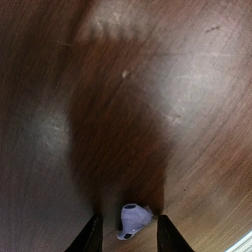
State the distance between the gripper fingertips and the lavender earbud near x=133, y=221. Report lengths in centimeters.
0.9 cm.
